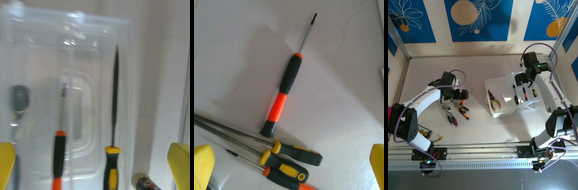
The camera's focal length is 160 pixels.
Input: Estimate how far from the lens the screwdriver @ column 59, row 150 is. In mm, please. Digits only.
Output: 155
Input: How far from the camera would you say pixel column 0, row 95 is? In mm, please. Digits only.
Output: 242
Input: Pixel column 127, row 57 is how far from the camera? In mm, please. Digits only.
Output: 301
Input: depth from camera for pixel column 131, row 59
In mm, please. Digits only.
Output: 304
